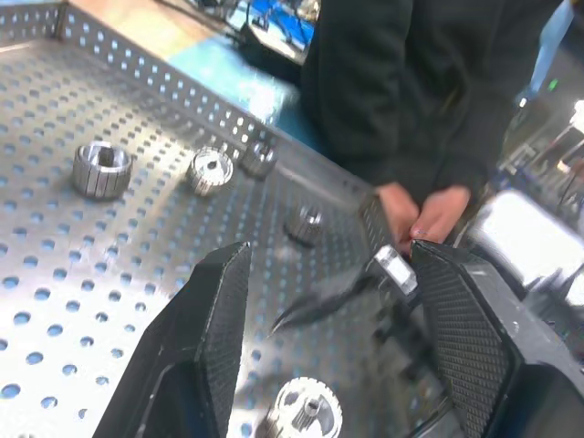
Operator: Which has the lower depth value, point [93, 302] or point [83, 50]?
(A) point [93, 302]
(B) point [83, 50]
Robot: A
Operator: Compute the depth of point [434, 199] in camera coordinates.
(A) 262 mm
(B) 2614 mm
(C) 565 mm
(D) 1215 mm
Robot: C
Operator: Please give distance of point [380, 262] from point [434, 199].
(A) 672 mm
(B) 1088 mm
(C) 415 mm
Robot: C
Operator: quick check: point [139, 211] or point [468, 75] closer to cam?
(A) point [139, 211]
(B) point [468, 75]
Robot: A
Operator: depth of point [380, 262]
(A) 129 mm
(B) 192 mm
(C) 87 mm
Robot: B
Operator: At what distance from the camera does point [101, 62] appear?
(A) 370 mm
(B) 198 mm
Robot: A
